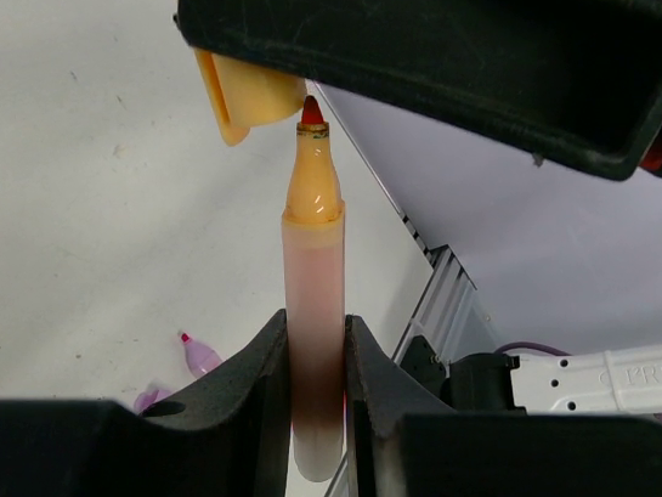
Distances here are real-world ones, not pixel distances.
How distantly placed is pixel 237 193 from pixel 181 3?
14.96 inches

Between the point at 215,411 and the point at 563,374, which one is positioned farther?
the point at 563,374

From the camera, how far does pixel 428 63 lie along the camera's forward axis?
8.2 cm

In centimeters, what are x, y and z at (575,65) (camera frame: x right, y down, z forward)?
(4.0, -3.0, 7.8)

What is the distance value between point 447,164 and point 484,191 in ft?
0.205

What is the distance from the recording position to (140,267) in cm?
36.3

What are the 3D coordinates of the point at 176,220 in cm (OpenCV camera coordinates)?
(-12.8, -2.3, 39.9)

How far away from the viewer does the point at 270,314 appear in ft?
1.444

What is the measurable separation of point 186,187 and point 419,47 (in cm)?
36.5

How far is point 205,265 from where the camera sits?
1.331 ft

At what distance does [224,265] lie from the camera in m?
0.419

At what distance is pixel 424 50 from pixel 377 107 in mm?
597

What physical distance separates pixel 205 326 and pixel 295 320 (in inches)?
11.54

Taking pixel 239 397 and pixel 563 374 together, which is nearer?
pixel 239 397

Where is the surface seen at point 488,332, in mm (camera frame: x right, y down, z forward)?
(252, 134, 748)

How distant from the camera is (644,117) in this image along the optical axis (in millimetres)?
73

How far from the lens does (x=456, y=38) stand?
8.0 centimetres

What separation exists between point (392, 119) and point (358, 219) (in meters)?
0.162

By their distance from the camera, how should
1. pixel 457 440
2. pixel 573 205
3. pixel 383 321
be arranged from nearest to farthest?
pixel 457 440, pixel 383 321, pixel 573 205

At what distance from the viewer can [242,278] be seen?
0.429 m

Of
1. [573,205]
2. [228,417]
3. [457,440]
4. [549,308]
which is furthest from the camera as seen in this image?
[549,308]

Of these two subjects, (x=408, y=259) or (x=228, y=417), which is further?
(x=408, y=259)

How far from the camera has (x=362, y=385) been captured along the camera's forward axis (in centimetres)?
8.8
